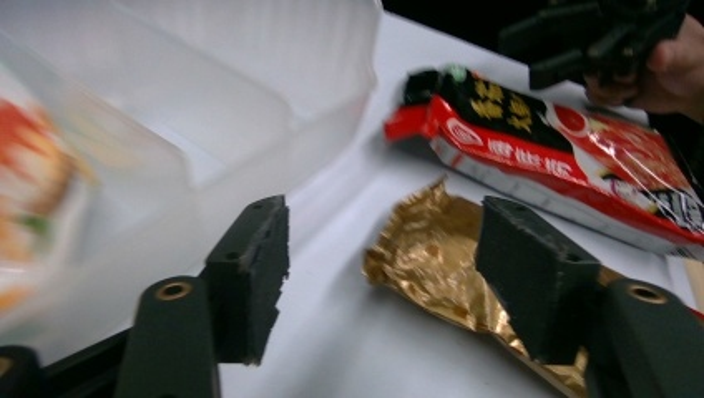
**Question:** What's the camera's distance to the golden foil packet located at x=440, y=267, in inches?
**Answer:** 6.4 in.

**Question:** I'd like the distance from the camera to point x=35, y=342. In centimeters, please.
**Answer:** 9.1 cm.

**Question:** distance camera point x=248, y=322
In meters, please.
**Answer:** 0.069 m.

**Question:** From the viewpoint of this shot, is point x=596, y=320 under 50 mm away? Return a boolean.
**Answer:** False

